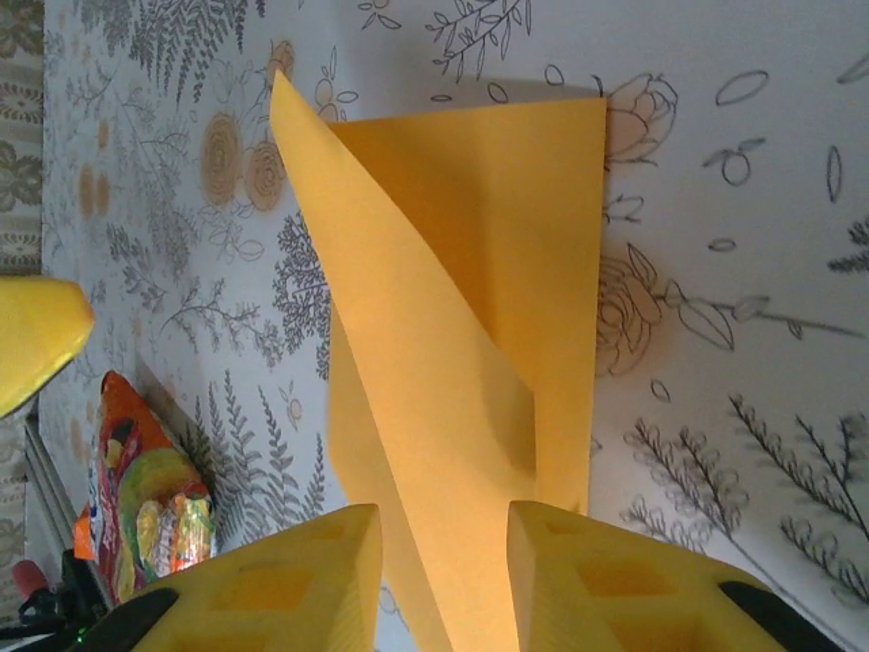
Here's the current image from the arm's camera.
how far do I still have to push forward to be even with the plane at pixel [448, 313]
A. 10.0 centimeters
B. 17.7 centimeters
C. 5.7 centimeters
D. 3.2 centimeters
D. 3.2 centimeters
what in-plane offset gets the end effector aligned with the plane at pixel [448, 313] in the wrist cam view
A. right: 0.1 centimeters, down: 2.7 centimeters
B. right: 0.1 centimeters, up: 2.7 centimeters
B. right: 0.1 centimeters, up: 2.7 centimeters
